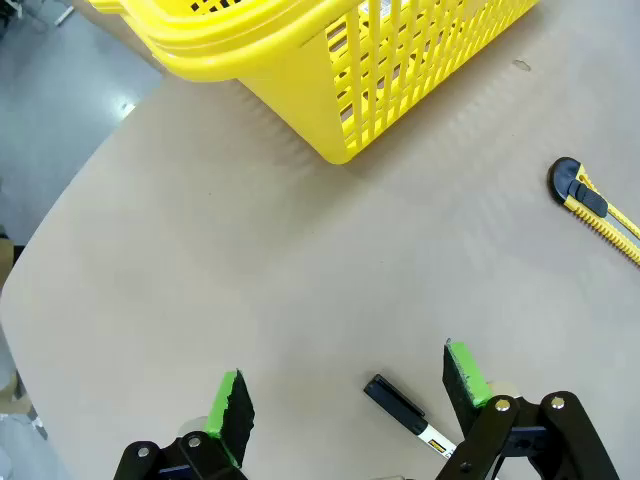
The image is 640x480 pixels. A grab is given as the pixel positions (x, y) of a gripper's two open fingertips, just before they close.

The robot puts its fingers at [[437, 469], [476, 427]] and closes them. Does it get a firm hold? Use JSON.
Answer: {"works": false, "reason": "slips"}

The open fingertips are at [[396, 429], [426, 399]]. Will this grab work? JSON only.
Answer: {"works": true}

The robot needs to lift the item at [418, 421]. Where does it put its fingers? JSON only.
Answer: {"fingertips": [[391, 433], [431, 396]]}

